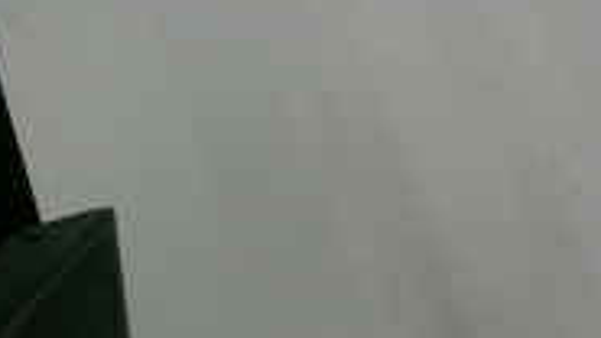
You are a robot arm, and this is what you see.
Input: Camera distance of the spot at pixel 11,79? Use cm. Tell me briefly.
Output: The depth of the spot at pixel 11,79 is 23.0 centimetres.
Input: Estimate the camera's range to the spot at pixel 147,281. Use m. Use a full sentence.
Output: Along the camera's viewing axis, the spot at pixel 147,281 is 0.204 metres out.
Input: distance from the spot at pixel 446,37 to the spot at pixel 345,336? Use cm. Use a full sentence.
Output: A straight line from the spot at pixel 446,37 to the spot at pixel 345,336 would be 8.5 centimetres long.
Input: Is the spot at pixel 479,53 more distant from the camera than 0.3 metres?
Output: No
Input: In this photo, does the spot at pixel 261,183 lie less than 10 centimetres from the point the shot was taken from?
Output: No
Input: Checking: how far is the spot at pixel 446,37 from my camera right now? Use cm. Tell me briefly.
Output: The depth of the spot at pixel 446,37 is 19.2 centimetres.
